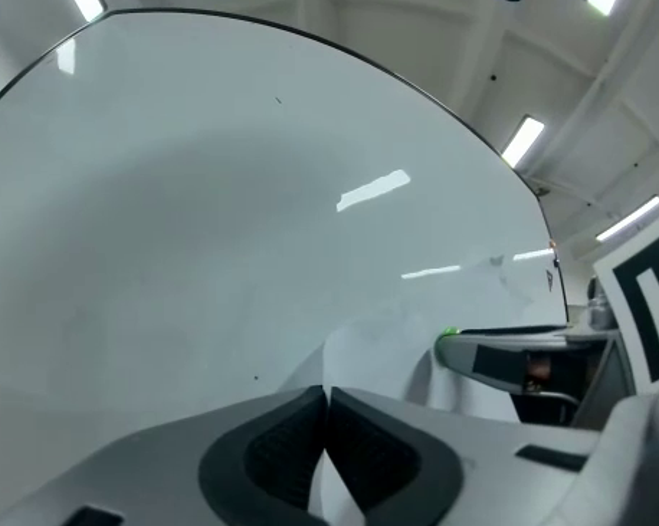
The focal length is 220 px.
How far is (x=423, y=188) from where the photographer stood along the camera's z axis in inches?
9.59

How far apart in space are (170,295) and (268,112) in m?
0.188

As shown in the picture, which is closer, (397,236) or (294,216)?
(294,216)

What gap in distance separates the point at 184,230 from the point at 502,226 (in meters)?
0.443

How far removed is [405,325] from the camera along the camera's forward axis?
0.165 meters

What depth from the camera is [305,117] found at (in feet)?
0.677

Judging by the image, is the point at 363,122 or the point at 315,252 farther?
the point at 363,122

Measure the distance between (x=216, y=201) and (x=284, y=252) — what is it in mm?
61

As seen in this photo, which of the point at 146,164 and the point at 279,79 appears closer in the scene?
the point at 146,164

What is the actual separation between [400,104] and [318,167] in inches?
10.02

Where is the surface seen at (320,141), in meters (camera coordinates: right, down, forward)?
(-0.009, -0.120, 0.200)

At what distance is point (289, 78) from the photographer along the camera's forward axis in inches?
8.85

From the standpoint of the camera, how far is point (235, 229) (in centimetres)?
14.0

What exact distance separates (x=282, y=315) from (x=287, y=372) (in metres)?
0.036

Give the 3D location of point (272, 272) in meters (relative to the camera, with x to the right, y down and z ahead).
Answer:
(-0.038, 0.006, 0.141)

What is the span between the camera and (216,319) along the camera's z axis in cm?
11.8

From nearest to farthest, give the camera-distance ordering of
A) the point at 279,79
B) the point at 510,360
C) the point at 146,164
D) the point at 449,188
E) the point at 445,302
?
the point at 510,360 → the point at 146,164 → the point at 445,302 → the point at 279,79 → the point at 449,188

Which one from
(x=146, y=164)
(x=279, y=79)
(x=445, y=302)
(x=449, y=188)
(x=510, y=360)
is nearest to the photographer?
(x=510, y=360)

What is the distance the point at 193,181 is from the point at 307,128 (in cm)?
12.4

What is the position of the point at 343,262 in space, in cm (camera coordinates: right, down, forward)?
(1.0, -0.1, 16.5)

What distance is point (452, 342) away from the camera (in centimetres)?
15.3

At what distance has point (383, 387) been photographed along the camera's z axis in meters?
0.143

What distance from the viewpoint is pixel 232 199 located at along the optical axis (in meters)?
0.146
